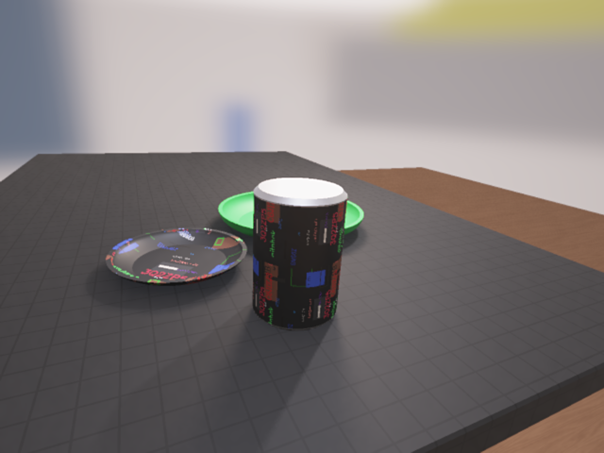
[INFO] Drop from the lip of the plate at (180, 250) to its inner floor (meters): 0.013 meters
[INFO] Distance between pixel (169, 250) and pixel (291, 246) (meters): 0.209 meters
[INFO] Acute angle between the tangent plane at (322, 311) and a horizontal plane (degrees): 90 deg
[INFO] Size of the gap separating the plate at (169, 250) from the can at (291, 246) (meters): 0.037 meters
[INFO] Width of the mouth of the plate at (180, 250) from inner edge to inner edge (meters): 0.131 meters
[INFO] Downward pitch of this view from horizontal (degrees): 20 deg
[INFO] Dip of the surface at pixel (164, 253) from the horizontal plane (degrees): 0 deg
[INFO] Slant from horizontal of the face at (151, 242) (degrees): 34 deg
